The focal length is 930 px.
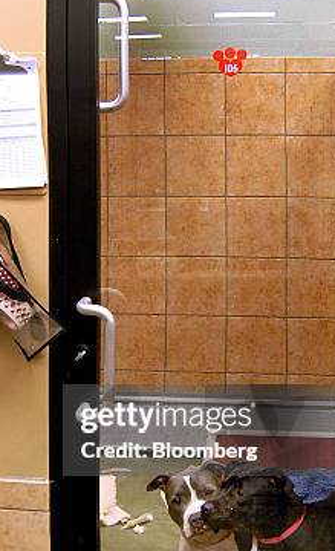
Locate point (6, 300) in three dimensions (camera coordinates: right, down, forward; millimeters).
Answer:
(-378, 59, 2177)

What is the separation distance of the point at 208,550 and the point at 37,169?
1022 millimetres

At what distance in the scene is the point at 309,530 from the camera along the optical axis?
2.27 m

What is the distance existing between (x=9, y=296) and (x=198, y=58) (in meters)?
0.71

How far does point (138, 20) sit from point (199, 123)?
28 cm

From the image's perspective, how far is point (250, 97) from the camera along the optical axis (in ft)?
7.11

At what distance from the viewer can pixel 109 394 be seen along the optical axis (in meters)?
2.25

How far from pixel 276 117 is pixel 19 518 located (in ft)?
3.79

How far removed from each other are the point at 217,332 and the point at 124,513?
506mm

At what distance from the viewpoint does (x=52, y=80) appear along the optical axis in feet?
7.28

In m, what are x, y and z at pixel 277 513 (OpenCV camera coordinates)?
(0.27, 0.58, 2.27)

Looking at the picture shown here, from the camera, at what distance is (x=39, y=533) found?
2.28 m

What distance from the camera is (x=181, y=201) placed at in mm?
2234

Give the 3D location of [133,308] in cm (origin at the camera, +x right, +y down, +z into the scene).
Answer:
(-8, 8, 226)

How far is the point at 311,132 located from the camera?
2181 mm

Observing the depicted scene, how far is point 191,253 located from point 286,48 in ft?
1.73

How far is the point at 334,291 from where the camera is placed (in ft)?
7.31

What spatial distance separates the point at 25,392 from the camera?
89.4 inches
